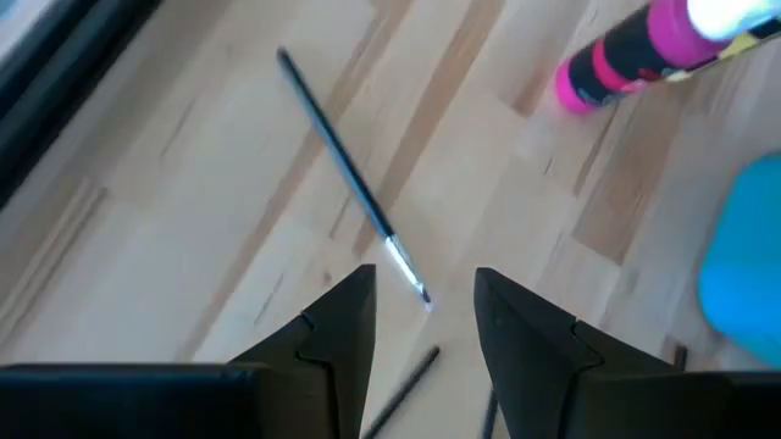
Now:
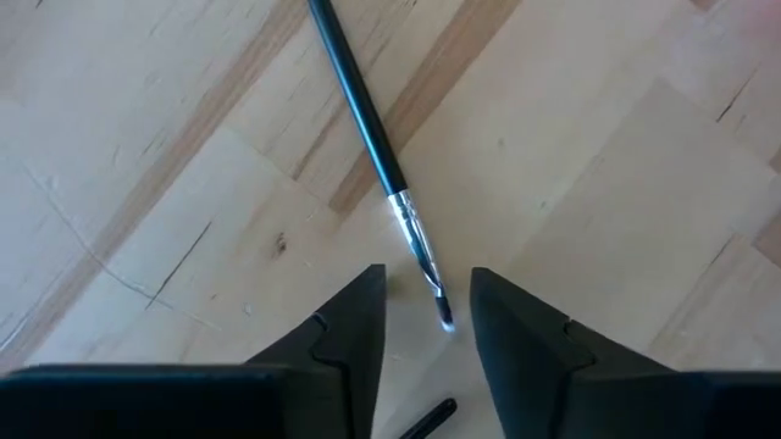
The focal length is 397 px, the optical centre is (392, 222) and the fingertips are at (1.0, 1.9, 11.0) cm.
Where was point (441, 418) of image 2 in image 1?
[430, 362]
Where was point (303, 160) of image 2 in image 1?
[333, 226]
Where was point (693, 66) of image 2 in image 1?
[528, 146]
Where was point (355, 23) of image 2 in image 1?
[351, 146]
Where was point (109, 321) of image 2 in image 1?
[230, 341]
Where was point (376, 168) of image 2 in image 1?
[376, 225]
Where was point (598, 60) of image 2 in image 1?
[481, 149]
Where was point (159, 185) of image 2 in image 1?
[251, 252]
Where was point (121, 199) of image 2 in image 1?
[228, 267]
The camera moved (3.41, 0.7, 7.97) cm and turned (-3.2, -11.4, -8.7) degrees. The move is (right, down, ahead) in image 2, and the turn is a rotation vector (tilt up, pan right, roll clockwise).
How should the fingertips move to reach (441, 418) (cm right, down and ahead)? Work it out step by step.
Match in image 1: (430, 362)
Lens distortion: small
Without the rotation = (430, 362) rotated by (3.2, 11.4, 8.7) degrees = (490, 352)
Parallax in y = 352 - 418 = -66 px
Pixels from centre = 352 - 222 = 130 px
Depth = (focal length × move down - pixels from centre × move ahead) / parallax = (397 × 0.7 - 130 × 7.97) / (-66) = (277.9 - 1036.1) / (-66) = -758.2 / (-66) = 11.5 cm
Right of the camera = (x - centre x) × depth / focal length = (441 - 392) × 11.5 / 397 = 1.4 cm
Down from the camera = (y - centre y) × depth / focal length = (418 - 222) × 11.5 / 397 = 5.7 cm
From the fingertips = (right, down, depth) - fingertips = (1.4, 5.7, 11.5) - (1.0, 1.9, 11.0) = (0.4, 3.8, 0.5) cm
Would closing now pinch that exact spot? no
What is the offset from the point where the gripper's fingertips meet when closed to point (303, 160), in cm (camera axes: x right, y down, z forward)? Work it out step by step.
Match in image 1: (333, 226)
Lens distortion: small
Without the rotation = (333, 226) rotated by (3.2, 11.4, 8.7) degrees = (414, 201)
Parallax in x = 414 - 303 = 111 px
Pixels from centre = 414 - 392 = 22 px
Depth = (focal length × move right - pixels from centre × move ahead) / parallax = (397 × 3.41 - 22 × 7.97) / 111 = (1353.77 - 175.34) / 111 = 1178.43 / 111 = 10.6 cm
Right of the camera = (x - centre x) × depth / focal length = (303 - 392) × 10.6 / 397 = -2.4 cm
Down from the camera = (y - centre y) × depth / focal length = (160 - 222) × 10.6 / 397 = -1.7 cm
From the fingertips = (right, down, depth) - fingertips = (-2.4, -1.7, 10.6) - (1.0, 1.9, 11.0) = (-3.4, -3.6, -0.4) cm
Would closing now pinch that exact spot? no
